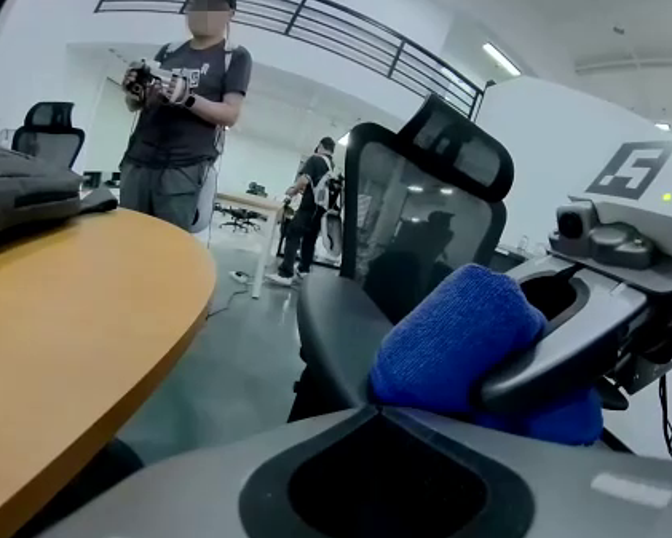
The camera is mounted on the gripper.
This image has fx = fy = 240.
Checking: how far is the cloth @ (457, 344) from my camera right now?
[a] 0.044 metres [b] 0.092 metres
[b] 0.092 metres
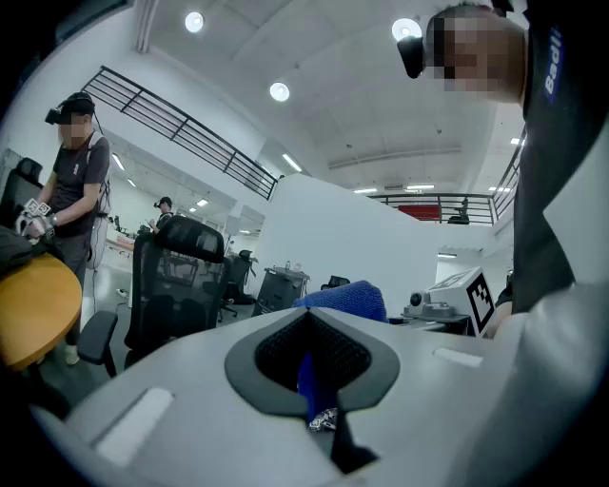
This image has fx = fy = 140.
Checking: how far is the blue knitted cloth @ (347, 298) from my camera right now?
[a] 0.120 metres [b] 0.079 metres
[a] 0.120 metres
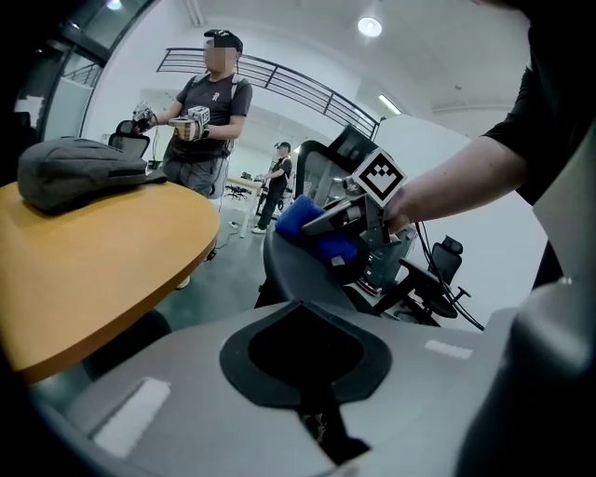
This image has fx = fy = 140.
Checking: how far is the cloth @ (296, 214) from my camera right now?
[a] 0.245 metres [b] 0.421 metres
[a] 0.245 metres
